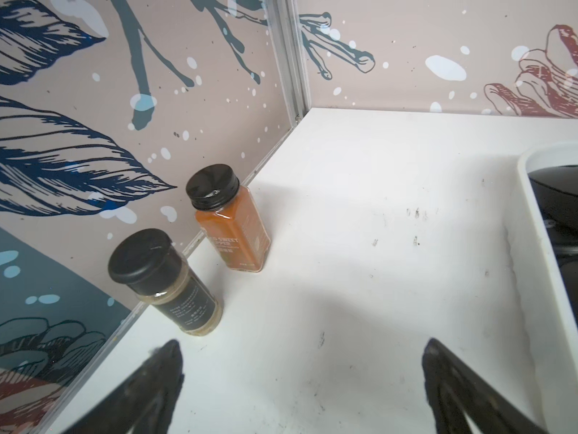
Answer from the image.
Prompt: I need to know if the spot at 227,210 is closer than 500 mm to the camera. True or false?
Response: True

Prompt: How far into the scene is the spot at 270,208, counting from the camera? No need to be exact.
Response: I'd say 327 mm.

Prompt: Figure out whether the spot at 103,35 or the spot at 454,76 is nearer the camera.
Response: The spot at 103,35 is in front.

